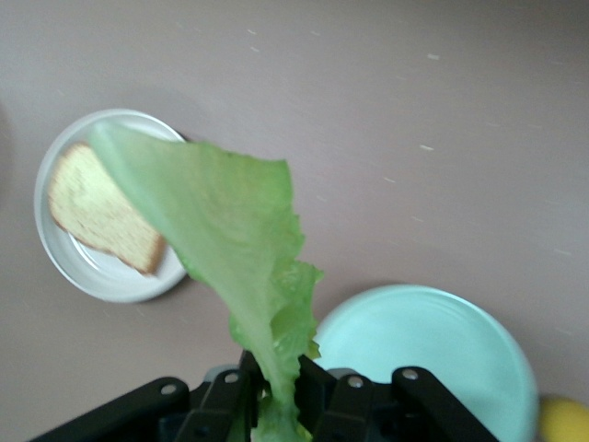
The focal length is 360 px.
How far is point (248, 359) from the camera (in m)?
0.132
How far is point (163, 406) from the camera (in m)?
0.102
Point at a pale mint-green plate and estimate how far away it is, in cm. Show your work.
Location: (391, 327)
Opposite edges: (335, 309), (537, 392)
Apparent size = √((537 - 335)² + (392 - 309)²) = 218 px
Actual size ≈ 20.0 cm
Distance = focal length · actual size / apparent size = 360 · 20.0 / 218 = 33.0 cm
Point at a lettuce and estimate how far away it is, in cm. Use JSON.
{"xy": [219, 204], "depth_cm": 12.3}
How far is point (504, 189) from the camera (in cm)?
33.0
